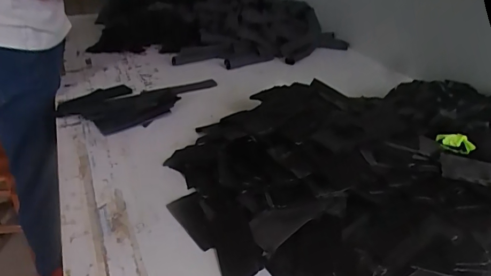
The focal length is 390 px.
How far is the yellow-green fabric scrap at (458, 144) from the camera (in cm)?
66.7
